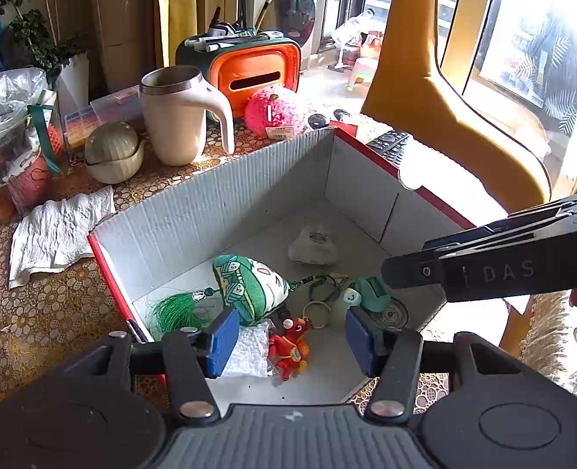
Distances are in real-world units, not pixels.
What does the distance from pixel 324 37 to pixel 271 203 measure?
2.412 m

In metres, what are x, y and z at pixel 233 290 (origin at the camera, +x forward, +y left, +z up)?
(0.259, 0.044, -0.045)

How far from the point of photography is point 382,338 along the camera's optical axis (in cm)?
9.7

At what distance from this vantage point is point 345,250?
369mm

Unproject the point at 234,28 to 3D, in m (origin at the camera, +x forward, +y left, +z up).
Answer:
(0.510, 0.101, 0.382)

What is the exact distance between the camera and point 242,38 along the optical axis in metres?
0.459

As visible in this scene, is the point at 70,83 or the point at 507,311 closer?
the point at 507,311

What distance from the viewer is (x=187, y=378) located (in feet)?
0.232

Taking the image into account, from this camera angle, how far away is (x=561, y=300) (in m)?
0.430

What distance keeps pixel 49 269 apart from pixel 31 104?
23.1cm

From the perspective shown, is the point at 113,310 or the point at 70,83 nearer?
the point at 113,310

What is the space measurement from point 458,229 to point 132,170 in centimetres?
41.0

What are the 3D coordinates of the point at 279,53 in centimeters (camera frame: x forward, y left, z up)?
(49.5, 1.6, 30.9)

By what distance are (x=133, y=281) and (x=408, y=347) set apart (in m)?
0.274

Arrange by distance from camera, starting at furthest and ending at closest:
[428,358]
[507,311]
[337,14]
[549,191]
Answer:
[337,14] > [549,191] > [507,311] > [428,358]

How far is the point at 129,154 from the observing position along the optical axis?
0.397 m

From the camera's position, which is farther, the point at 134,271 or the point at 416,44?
the point at 416,44

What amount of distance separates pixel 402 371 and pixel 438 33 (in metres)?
0.957

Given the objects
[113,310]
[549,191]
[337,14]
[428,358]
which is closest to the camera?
[428,358]

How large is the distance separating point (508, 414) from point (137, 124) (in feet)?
1.767

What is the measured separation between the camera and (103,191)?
41.2cm

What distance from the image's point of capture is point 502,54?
5.858ft

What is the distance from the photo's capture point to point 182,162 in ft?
1.500
